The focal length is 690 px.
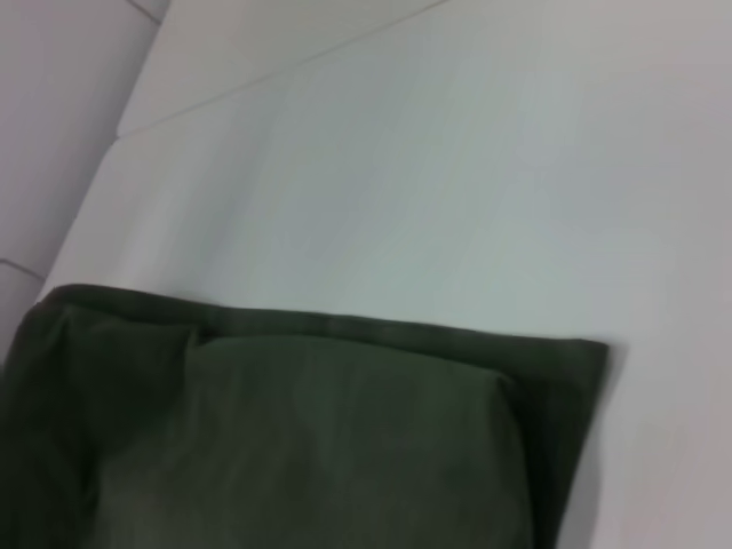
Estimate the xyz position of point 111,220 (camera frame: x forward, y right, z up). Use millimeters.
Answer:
(816, -306, 67)

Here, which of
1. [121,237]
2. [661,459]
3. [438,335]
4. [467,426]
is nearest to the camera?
[661,459]

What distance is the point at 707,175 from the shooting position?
30.4 cm

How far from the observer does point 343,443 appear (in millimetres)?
357

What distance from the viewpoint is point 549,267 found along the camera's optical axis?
0.342 meters

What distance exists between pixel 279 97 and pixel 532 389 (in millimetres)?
427

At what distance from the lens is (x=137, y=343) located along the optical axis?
1.597 feet

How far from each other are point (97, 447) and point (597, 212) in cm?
36.7

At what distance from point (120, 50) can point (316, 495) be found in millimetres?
857

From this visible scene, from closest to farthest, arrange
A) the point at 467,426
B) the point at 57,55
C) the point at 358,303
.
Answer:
1. the point at 467,426
2. the point at 358,303
3. the point at 57,55

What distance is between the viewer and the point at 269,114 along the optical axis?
2.105 feet

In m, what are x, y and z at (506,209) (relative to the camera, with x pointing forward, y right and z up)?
(0.379, 0.073, 0.037)

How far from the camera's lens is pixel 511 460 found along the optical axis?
29.2 cm

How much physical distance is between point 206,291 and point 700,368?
0.407 meters

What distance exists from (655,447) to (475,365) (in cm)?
9.0

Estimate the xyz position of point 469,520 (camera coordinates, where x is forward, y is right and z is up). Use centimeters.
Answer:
(29.3, 4.1, -10.2)

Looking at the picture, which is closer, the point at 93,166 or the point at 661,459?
the point at 661,459

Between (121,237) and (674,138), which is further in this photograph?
(121,237)

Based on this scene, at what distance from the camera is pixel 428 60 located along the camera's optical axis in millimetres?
496

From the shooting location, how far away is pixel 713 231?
291mm

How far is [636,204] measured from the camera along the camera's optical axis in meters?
0.322

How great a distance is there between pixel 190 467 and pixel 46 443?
0.354 ft

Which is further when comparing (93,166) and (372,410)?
(93,166)
